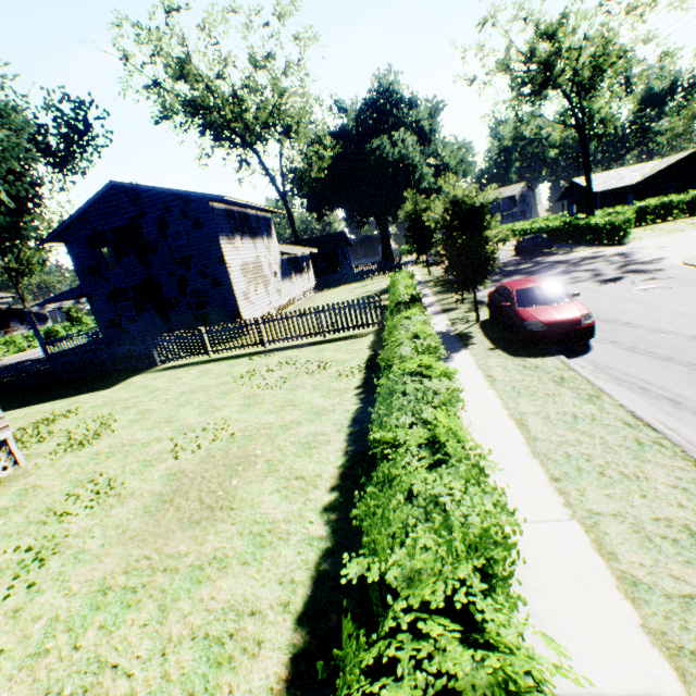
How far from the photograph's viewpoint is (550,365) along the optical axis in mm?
8609

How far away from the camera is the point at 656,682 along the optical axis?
9.02ft

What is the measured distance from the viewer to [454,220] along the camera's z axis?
1280 centimetres

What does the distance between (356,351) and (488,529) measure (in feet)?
37.6

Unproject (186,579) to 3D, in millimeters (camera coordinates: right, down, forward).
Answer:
(-2222, 3180, 4789)

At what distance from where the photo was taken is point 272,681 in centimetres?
339

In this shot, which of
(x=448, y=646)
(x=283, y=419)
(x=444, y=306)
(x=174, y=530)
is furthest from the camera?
(x=444, y=306)

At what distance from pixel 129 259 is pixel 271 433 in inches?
751

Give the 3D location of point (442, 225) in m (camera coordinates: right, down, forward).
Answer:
(3.53, -4.59, 13.06)

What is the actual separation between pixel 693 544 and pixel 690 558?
22 cm

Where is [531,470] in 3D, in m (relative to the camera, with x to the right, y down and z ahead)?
(2.79, 1.86, 5.29)

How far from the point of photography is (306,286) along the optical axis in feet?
120

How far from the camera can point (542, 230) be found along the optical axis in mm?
39750

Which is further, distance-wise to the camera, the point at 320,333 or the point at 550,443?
the point at 320,333

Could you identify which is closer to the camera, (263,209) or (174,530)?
(174,530)

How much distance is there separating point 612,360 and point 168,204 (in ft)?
73.3

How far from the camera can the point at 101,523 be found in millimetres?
6402

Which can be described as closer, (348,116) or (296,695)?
(296,695)

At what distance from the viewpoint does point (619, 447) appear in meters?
5.36

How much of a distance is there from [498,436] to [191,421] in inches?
329

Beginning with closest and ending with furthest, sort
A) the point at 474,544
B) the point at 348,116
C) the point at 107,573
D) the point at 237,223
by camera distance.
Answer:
1. the point at 474,544
2. the point at 107,573
3. the point at 237,223
4. the point at 348,116

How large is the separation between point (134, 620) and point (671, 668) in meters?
5.56

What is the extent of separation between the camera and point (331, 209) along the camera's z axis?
49.2m
